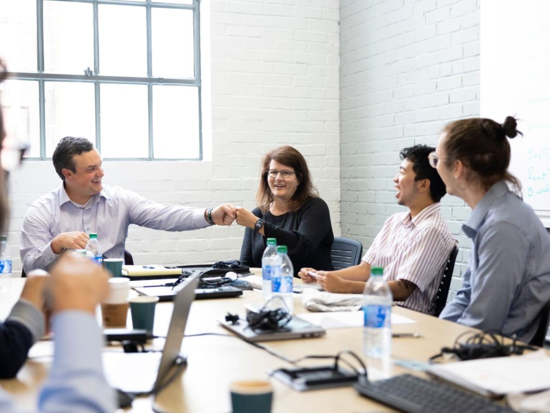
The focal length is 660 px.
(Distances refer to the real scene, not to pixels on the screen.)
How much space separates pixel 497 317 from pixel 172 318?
1060 mm

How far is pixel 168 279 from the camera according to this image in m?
3.01

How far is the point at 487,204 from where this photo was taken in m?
2.13

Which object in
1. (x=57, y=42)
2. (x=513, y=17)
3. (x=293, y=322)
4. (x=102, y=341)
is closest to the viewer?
(x=102, y=341)

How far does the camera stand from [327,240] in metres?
3.65

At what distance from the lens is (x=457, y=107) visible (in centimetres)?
408

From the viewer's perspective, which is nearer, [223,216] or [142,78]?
[223,216]

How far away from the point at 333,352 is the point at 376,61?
358cm

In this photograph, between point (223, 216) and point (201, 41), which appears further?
point (201, 41)

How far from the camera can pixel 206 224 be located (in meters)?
3.83

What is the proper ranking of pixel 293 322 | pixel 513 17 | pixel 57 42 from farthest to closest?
pixel 57 42
pixel 513 17
pixel 293 322

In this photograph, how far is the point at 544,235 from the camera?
2.05m

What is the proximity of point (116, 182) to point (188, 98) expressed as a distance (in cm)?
88

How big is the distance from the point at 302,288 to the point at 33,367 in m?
1.30

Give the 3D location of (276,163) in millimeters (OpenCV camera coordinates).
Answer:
(10, -241, 3686)

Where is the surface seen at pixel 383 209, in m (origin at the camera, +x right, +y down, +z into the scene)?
(0.79, 0.02, 4.79)

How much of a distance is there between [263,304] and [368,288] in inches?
24.1

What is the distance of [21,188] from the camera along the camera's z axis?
441 cm

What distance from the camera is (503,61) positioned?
3.62 meters

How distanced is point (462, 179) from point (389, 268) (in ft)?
2.25

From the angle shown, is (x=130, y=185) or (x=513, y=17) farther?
(x=130, y=185)

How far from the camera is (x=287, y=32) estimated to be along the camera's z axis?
5137mm

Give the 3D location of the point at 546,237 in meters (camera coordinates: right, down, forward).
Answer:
(0.84, 0.10, 2.06)
